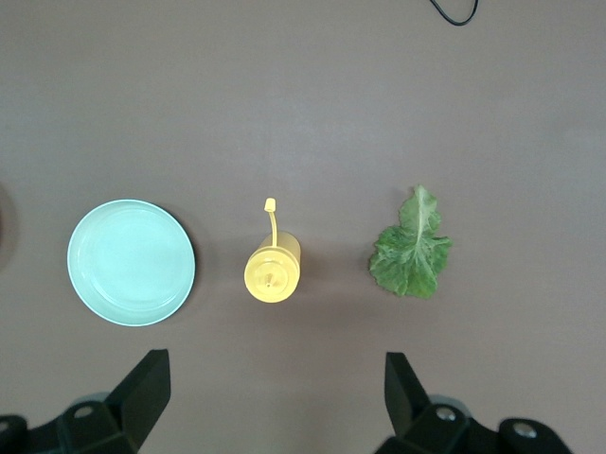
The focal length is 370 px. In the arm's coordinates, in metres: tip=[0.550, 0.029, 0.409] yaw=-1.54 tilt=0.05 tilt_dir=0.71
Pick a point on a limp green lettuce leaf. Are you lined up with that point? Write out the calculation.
Limp green lettuce leaf: pixel (409, 257)
Going straight down, the gripper lands at: (303, 245)
Gap right in the image ≈ 0.160 m
Gap up in the image ≈ -0.019 m
Image right, in the arm's axes = (cos(yaw), sin(yaw)) = (cos(-1.54), sin(-1.54)) = (0.031, -1.000)
Image up, in the arm's axes = (-sin(yaw), cos(yaw)) = (1.000, 0.031)
Move = gap right · image right + gap up · image up = 0.160 · (0.031, -1.000) + (-0.019) · (1.000, 0.031) = (-0.014, -0.161) m
New position = tip + move = (0.550, 0.029) + (-0.014, -0.161) = (0.536, -0.132) m
Length of the move = √((-0.014)² + (-0.161)²) = 0.162 m
Lined up (within 0.02 m)? 0.162 ≥ 0.02, so no
